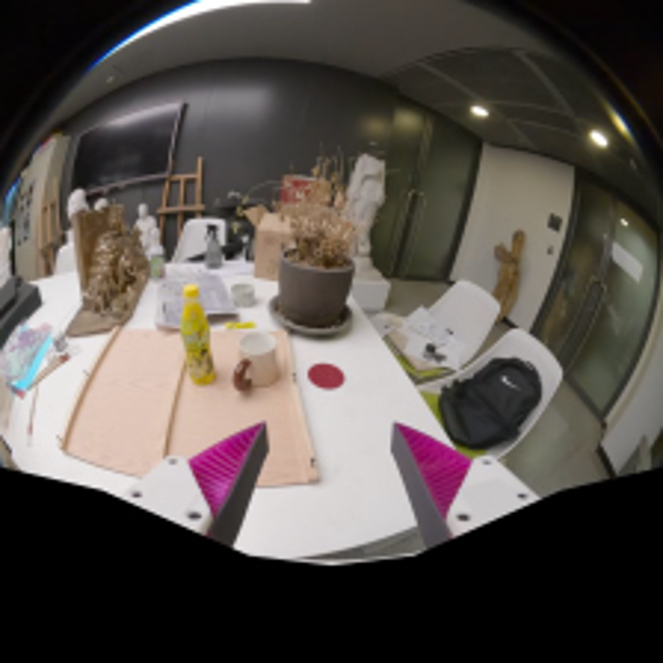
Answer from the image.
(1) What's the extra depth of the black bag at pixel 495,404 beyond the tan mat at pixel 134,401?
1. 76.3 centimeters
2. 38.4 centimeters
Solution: 2. 38.4 centimeters
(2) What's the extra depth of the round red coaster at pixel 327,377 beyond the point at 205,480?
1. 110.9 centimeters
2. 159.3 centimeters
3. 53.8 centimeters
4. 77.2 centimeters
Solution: 3. 53.8 centimeters
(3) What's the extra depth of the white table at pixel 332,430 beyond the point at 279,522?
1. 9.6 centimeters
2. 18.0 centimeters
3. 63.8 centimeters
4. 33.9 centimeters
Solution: 2. 18.0 centimeters
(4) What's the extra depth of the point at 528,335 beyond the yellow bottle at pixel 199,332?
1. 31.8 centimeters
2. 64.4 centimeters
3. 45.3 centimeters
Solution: 3. 45.3 centimeters
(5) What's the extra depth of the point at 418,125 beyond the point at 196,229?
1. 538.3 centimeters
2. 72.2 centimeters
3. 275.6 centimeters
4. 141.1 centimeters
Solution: 2. 72.2 centimeters
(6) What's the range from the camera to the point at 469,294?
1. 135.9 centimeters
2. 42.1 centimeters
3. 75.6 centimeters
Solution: 1. 135.9 centimeters
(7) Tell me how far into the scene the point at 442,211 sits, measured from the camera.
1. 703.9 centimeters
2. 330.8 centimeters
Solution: 2. 330.8 centimeters
